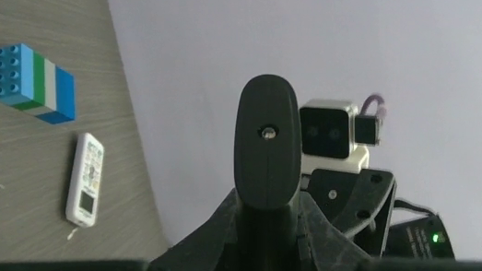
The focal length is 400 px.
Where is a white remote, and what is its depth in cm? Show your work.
Pixel: (88, 156)
Edges: (79, 226), (92, 136)
Apparent size = √((92 - 79)² + (226 - 136)²) = 91 px
Real size ≈ 13.2 cm
Distance from the camera = focal length · real size / apparent size = 400 · 13.2 / 91 = 58.0 cm
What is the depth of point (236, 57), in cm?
79.5
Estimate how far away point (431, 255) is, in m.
0.30
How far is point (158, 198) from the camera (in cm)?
83.8
